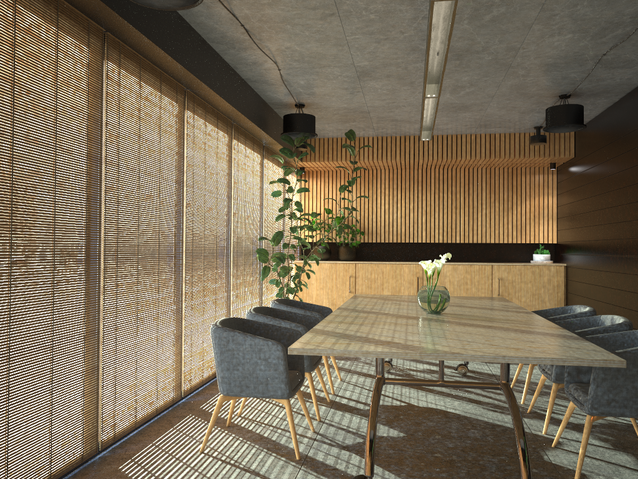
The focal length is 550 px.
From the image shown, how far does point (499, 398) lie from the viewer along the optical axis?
561cm

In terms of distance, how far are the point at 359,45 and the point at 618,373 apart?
12.0 feet

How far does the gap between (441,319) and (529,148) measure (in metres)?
5.90

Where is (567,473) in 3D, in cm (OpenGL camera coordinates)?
(167, -158, -372)

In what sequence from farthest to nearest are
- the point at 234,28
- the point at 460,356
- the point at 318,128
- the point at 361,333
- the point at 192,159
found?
the point at 318,128 → the point at 192,159 → the point at 234,28 → the point at 361,333 → the point at 460,356

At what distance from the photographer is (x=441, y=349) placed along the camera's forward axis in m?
3.17

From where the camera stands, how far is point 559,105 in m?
6.93

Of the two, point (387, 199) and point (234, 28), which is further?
point (387, 199)

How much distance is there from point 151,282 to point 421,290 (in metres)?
2.37

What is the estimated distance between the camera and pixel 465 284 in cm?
998

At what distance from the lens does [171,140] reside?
16.8 ft

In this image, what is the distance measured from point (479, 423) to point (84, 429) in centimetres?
317

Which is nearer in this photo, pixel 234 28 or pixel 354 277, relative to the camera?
pixel 234 28

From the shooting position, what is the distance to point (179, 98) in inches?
209

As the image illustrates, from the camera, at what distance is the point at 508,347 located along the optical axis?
3.27 metres

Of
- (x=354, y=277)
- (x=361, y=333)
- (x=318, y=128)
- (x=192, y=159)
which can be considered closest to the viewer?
(x=361, y=333)

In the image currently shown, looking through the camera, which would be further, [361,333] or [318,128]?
[318,128]

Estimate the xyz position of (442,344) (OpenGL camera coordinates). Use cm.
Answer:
(75, -63, -334)

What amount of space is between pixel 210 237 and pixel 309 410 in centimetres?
221

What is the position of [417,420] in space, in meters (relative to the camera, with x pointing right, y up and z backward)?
(0.86, -1.59, -4.85)

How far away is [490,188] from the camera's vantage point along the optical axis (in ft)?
34.7

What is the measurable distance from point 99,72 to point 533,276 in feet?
26.7

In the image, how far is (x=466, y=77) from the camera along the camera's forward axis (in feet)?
21.0
